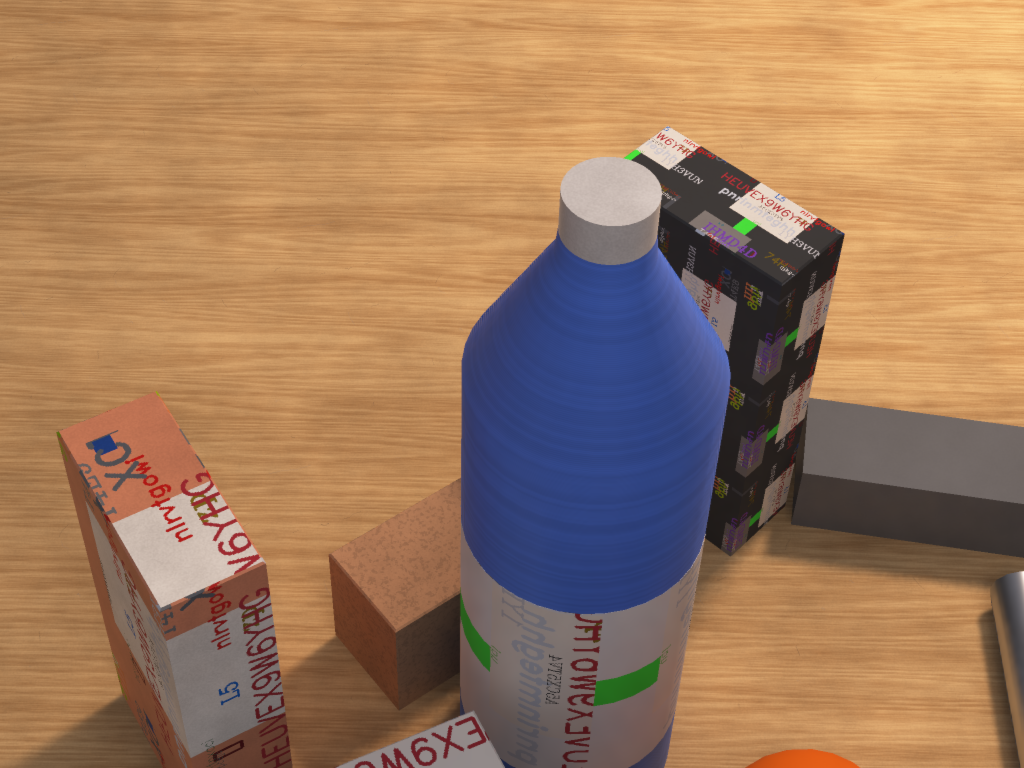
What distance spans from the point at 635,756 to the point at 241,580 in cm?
18.9

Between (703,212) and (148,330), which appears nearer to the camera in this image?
(703,212)

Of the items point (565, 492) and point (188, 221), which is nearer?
point (565, 492)

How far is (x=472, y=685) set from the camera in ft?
2.342

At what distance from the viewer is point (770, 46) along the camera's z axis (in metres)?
1.089

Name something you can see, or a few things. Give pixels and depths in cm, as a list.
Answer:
- box (177, 592): 61.4 cm

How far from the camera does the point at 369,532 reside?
77.4 centimetres

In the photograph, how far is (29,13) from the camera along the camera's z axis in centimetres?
109.3

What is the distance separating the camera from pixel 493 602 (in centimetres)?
65.5

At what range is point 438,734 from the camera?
2.236 ft

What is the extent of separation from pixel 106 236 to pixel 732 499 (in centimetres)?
36.9

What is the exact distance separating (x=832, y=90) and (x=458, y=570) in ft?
1.441

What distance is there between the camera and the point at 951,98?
1061mm

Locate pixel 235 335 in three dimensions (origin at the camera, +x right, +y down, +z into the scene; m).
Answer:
(-0.138, -0.024, 0.928)

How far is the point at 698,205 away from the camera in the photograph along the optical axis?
2.424ft

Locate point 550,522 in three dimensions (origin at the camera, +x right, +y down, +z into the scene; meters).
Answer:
(0.012, 0.045, 0.601)

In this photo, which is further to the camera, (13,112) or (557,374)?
(13,112)

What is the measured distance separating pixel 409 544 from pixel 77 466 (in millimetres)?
168
